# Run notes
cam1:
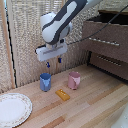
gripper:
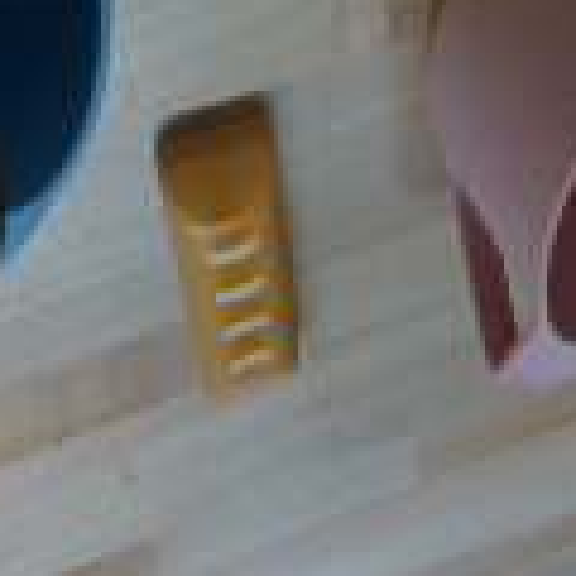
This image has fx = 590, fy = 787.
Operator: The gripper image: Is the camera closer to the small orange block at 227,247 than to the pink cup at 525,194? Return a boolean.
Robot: false
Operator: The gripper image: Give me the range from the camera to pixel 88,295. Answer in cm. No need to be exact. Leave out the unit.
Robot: 26
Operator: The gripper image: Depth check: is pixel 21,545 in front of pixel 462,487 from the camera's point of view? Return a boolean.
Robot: true
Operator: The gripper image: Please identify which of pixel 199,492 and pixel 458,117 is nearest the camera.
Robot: pixel 458,117
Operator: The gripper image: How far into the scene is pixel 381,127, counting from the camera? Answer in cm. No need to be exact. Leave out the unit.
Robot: 26
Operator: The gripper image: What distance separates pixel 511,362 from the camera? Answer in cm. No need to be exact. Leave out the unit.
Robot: 21
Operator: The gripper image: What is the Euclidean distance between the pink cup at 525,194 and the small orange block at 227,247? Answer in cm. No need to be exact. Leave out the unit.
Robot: 11
